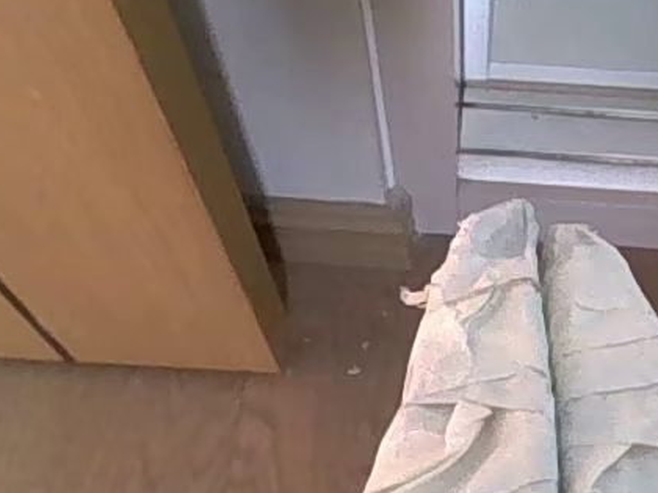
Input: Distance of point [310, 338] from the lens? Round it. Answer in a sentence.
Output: The depth is 30 in.
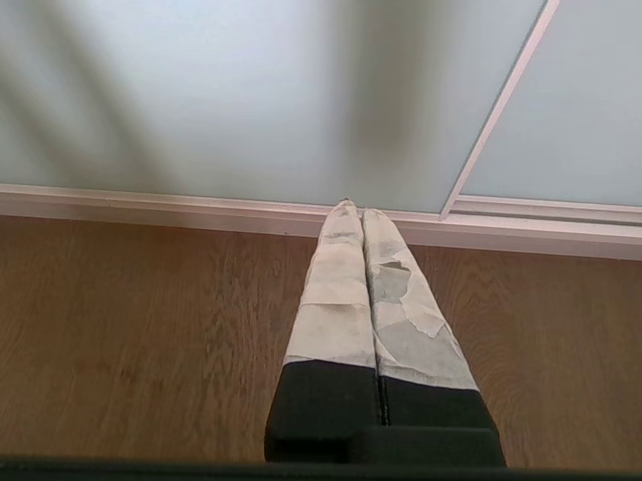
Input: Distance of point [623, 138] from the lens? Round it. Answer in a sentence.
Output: The depth is 21 in.
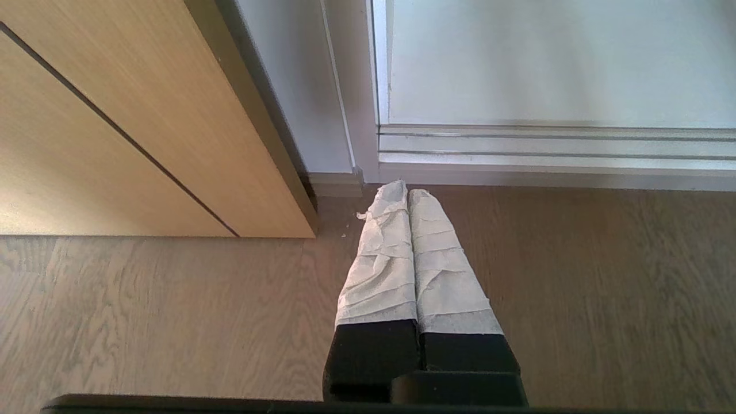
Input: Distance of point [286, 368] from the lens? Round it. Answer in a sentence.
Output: The depth is 25 in.
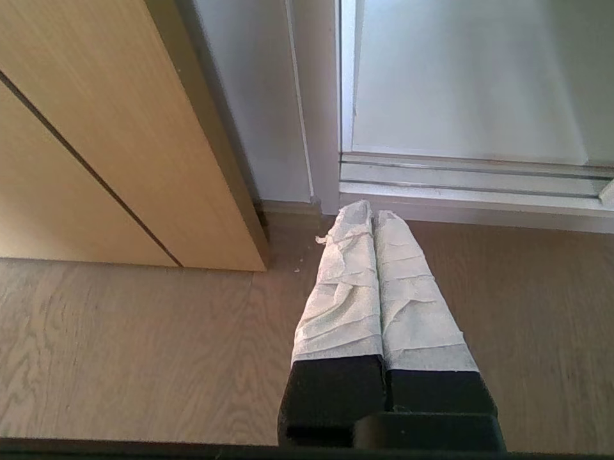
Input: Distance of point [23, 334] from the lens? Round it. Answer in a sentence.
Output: The depth is 29 in.
